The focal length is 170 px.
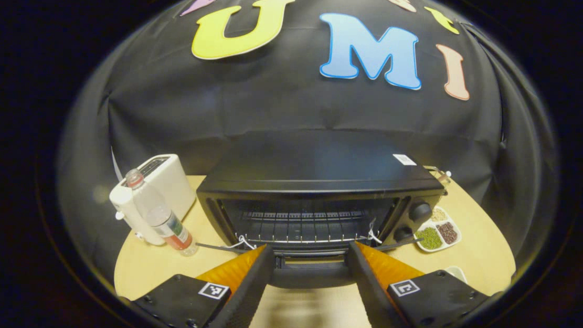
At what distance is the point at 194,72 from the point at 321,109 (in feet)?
1.414

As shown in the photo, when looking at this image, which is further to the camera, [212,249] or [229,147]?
[229,147]

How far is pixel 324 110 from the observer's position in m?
0.461

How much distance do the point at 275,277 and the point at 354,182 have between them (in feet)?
0.487

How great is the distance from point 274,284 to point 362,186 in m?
0.159

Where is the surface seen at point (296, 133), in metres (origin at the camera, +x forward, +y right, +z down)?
(0.363, 0.011, -0.077)

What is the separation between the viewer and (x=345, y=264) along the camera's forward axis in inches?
5.16

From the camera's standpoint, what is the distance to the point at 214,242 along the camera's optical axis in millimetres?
317

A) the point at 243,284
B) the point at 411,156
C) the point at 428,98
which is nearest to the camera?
the point at 243,284

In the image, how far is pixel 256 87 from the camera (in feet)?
1.411

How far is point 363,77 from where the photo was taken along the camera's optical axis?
407mm

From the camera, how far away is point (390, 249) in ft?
0.876

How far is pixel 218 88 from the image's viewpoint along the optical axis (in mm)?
424

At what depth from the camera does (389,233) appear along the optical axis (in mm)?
223

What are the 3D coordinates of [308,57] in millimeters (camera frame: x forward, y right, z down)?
(389, 40, -346)

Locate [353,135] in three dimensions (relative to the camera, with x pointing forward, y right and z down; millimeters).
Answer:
(348, 137, -73)

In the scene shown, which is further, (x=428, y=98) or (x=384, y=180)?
(x=428, y=98)

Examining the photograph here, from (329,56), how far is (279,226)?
519 mm

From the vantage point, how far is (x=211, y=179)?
0.661ft

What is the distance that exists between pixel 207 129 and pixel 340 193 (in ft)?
1.574

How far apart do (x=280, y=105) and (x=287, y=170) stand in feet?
1.032

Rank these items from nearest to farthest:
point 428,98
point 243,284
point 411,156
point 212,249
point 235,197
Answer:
1. point 243,284
2. point 235,197
3. point 411,156
4. point 212,249
5. point 428,98

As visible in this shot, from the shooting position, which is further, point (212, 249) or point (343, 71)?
point (343, 71)
